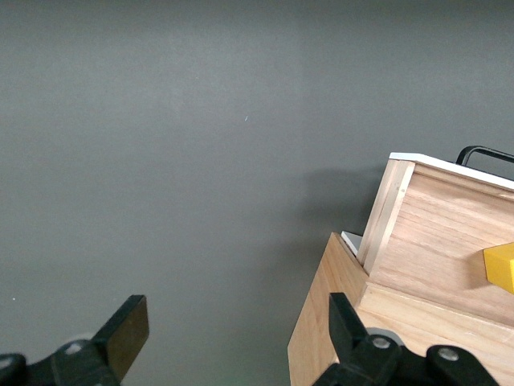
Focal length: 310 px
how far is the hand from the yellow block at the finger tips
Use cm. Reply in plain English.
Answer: The gap is 41.1 cm.
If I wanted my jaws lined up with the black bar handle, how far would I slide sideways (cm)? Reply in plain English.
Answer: Just about 27.1 cm right.
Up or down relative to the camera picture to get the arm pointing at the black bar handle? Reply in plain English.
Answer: Go up to aim at the black bar handle.
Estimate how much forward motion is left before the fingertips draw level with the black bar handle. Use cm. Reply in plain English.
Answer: Approx. 23.4 cm.
